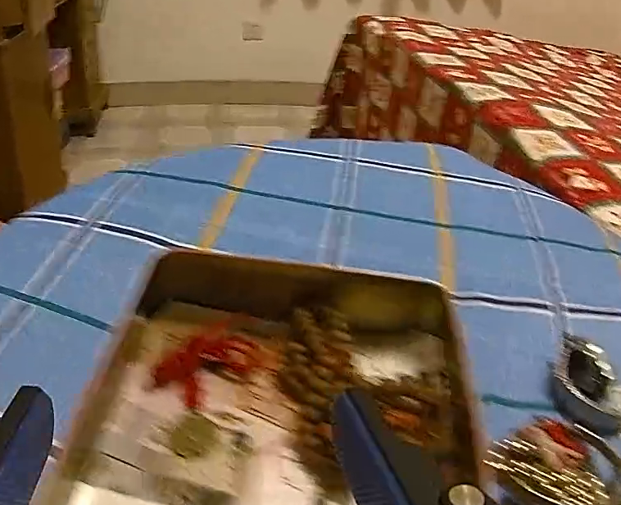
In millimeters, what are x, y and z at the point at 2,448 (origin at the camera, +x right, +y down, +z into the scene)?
(-55, 37, 76)

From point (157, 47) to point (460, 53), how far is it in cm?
148.7

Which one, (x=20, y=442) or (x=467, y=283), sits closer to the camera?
(x=20, y=442)

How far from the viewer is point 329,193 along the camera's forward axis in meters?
0.380

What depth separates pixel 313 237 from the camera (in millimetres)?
334

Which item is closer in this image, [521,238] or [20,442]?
[20,442]

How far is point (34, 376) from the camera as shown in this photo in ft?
0.667

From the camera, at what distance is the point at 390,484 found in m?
0.085

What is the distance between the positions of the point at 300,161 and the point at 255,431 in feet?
0.838

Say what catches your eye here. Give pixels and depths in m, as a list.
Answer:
- blue plaid cloth (350, 207): 0.367 m
- red patterned cover (596, 134): 0.643 m
- open metal tin (292, 269): 0.243 m
- watch (583, 375): 0.241 m

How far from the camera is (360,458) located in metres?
0.101

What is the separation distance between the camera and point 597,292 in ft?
1.051

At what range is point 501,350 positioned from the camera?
0.896 feet

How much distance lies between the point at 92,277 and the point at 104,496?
0.136 m

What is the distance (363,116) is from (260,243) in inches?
40.34

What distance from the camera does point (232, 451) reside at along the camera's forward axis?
0.200 meters

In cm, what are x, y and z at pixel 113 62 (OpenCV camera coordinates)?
(-82.9, -84.7, 198.1)

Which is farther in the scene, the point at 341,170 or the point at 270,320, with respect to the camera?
the point at 341,170
